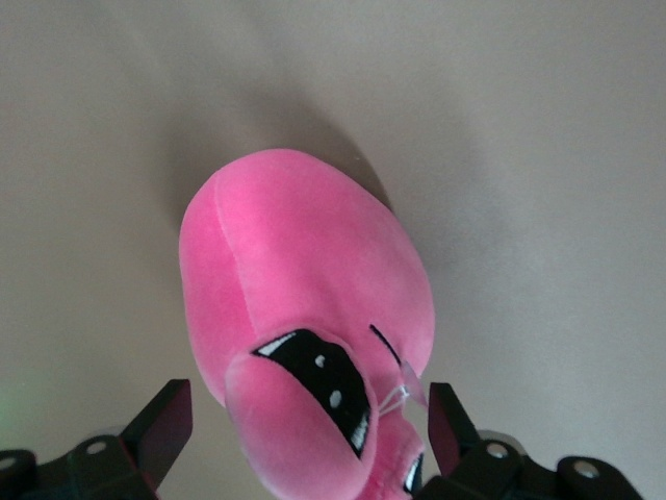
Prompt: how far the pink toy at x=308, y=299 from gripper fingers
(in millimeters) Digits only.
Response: 44

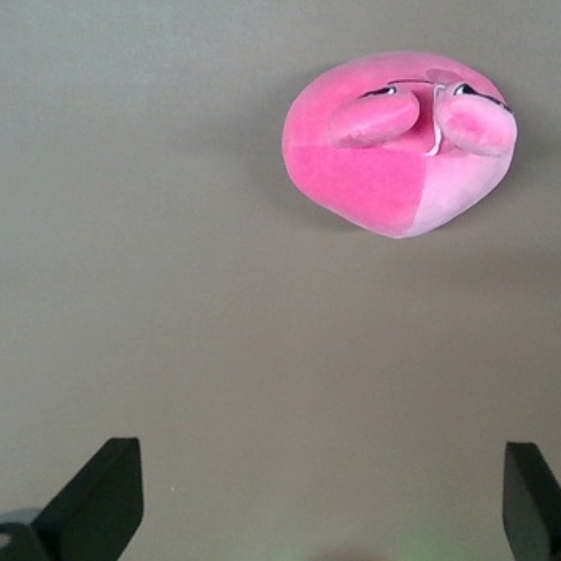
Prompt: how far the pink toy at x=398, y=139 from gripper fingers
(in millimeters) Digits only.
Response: 283

